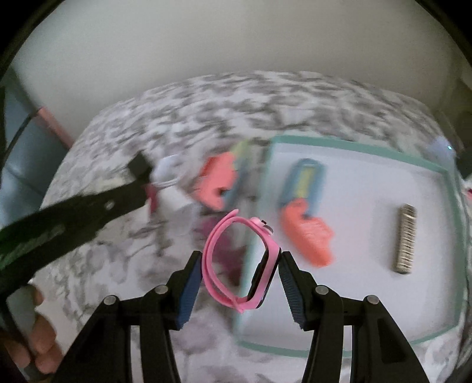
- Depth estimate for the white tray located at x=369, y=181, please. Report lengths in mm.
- 183 mm
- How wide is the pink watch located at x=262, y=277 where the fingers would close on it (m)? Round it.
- 0.05 m
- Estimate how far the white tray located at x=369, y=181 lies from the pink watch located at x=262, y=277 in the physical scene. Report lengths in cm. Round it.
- 18 cm
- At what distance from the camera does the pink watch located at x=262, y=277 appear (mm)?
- 104 mm
